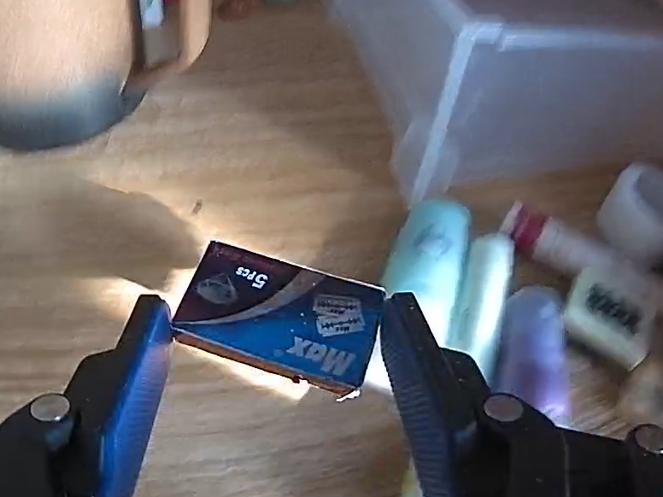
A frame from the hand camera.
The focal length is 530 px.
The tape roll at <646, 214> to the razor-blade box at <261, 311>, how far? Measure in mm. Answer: approximately 150 mm
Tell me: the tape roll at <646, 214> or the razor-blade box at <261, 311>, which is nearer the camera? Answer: the razor-blade box
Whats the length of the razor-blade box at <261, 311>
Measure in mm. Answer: approximately 44 mm
